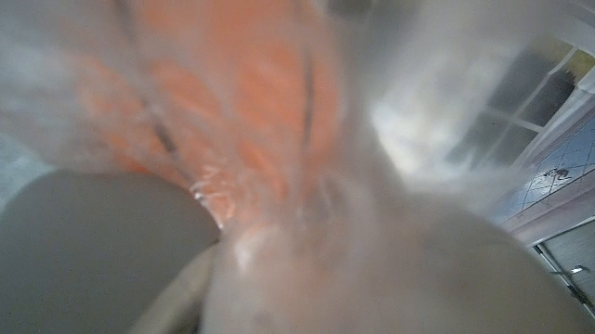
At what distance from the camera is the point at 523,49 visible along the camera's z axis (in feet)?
1.151

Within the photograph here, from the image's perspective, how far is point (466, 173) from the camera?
47.4cm

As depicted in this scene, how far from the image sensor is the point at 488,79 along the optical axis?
372mm

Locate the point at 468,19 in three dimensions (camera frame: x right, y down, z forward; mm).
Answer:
(280, -225, 332)

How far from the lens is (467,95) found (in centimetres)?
38.5

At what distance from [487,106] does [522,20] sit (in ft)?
0.409

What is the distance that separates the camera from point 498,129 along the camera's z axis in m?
0.422

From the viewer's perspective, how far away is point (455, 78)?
14.61 inches

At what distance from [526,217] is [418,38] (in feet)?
2.071

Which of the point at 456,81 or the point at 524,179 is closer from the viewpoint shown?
the point at 456,81

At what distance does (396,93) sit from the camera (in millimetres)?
394

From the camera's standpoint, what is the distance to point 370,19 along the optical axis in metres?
0.345

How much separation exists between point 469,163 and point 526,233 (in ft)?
1.325

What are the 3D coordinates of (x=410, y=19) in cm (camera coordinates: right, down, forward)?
(19.1, -22.9, 33.8)

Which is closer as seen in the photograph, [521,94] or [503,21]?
[503,21]

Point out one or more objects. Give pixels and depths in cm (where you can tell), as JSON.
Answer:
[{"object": "wrap", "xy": [419, 121], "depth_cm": 41.8}, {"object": "ball", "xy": [232, 83]}]

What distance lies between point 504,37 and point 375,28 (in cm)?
21.2

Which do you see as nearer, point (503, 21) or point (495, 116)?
point (503, 21)
